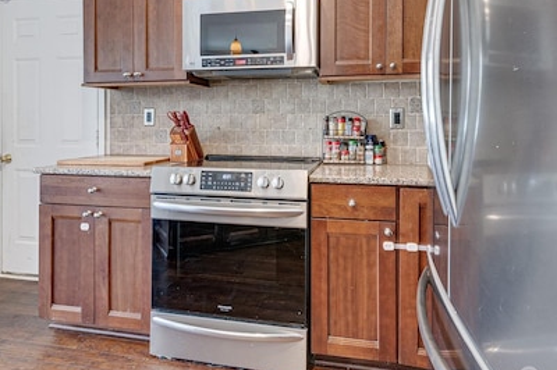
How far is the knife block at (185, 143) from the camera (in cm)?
249.6
